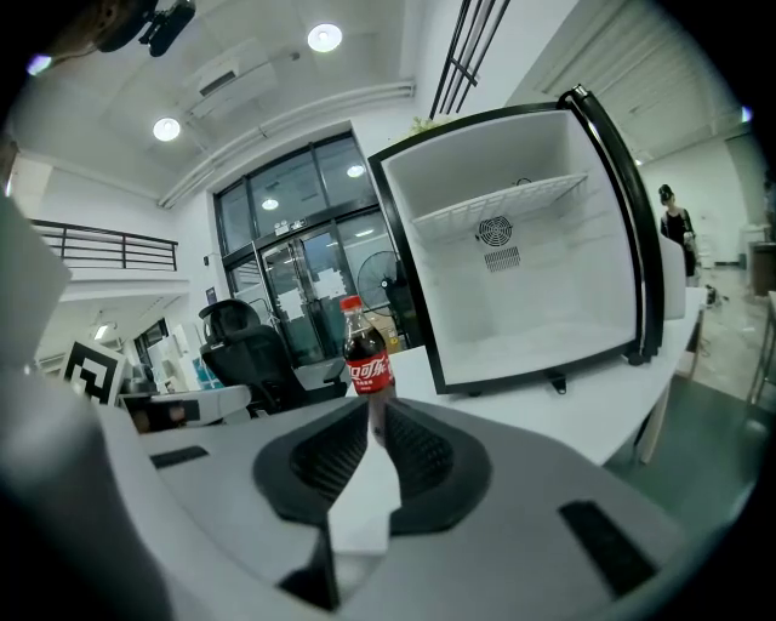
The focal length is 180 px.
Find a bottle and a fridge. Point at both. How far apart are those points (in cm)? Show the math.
Bottle: at (365, 352), depth ≈ 23.6 cm
Fridge: at (518, 214), depth ≈ 36.2 cm
Offset in the image plane ≈ 46.8 cm
Depth offset = 36.2 - 23.6 = 12.6 cm
Distance = √(offset in the image plane² + depth offset²) = √(46.8² + 12.6²) = 48.5 cm
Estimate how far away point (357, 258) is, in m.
3.28
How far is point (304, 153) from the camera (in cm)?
303.0
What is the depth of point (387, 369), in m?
0.24
